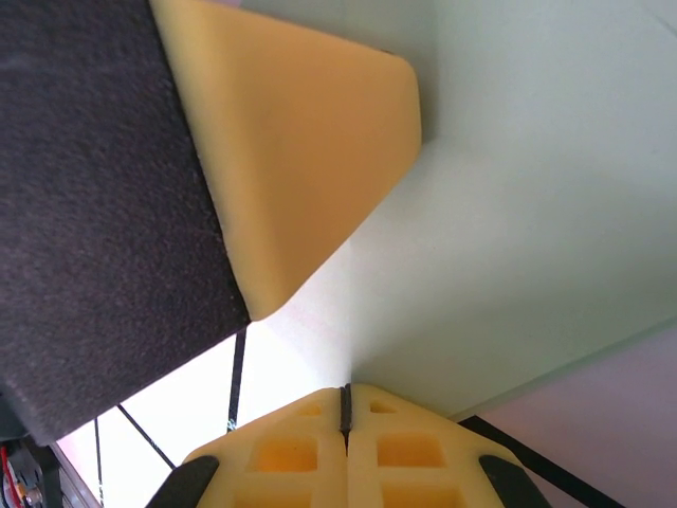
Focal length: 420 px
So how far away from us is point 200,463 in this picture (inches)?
Around 2.5 inches
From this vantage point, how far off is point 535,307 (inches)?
Around 2.6 inches
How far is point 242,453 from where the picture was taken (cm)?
Around 6.5 centimetres
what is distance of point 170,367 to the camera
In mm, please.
Around 52 millimetres
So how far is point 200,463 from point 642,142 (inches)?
Around 3.0 inches
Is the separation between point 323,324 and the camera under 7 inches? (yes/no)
Yes
